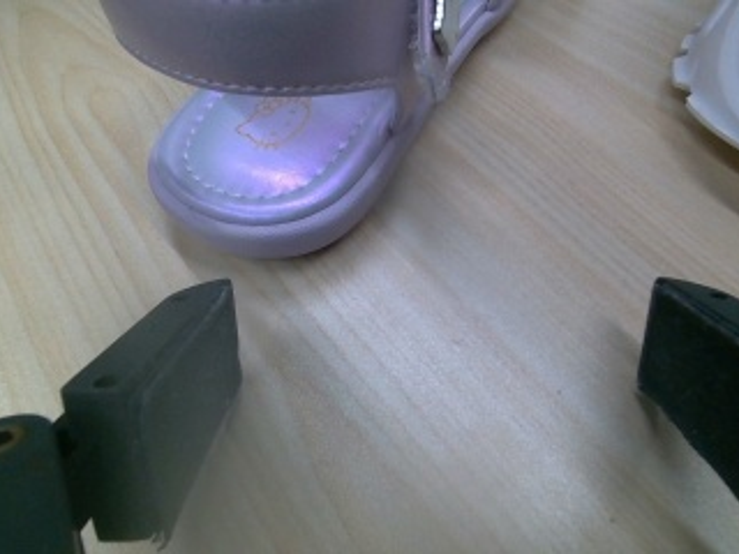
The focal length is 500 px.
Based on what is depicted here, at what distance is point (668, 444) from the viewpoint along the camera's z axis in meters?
0.090

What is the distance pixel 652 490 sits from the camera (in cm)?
8.7

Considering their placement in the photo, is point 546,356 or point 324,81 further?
point 546,356

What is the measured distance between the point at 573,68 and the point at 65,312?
0.480 ft

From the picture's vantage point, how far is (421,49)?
86 millimetres

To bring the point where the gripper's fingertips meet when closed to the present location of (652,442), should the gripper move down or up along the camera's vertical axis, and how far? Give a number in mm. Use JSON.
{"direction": "down", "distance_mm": 24}

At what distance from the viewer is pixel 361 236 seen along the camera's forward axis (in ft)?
0.384

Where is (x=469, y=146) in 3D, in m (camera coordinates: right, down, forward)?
(0.026, -0.034, 0.129)

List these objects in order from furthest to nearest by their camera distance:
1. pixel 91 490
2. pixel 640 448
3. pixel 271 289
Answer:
1. pixel 271 289
2. pixel 640 448
3. pixel 91 490

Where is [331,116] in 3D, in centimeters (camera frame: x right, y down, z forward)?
(-0.8, -3.6, 11.4)

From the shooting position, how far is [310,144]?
4.35 inches

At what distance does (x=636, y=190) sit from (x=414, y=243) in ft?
0.187

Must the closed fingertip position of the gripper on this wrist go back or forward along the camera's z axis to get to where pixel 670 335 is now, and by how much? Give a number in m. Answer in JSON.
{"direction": "back", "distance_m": 0.035}

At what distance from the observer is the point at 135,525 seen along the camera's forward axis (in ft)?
0.207

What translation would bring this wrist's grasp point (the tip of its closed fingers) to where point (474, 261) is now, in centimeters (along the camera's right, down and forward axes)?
(0.9, -1.0, 0.0)

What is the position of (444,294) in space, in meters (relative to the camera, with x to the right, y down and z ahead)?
(0.016, 0.004, 0.108)

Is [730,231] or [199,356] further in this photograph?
[730,231]

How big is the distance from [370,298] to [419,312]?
0.036 feet

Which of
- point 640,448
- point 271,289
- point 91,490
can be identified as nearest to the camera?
point 91,490

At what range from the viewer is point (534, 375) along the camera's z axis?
3.87 inches

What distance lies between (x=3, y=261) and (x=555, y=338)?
125 millimetres

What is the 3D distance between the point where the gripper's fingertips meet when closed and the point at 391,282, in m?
0.011

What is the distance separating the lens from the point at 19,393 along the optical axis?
0.337 feet

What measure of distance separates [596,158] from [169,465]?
11.7cm

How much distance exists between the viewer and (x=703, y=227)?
11.4 cm

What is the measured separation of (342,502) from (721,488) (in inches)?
2.67
